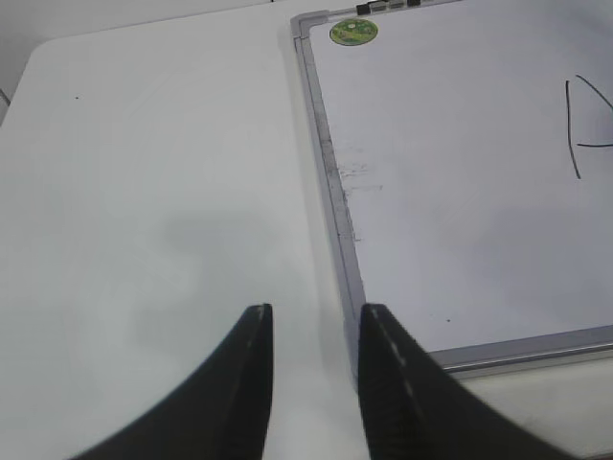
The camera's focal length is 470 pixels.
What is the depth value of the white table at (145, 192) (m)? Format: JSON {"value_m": 0.43}
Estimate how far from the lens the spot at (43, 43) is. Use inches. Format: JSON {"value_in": 24}
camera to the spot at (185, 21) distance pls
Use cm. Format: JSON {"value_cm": 61}
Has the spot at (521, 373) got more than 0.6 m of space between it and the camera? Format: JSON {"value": false}
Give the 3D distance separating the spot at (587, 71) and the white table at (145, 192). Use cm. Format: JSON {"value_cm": 43}
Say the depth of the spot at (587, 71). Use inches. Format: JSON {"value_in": 18}
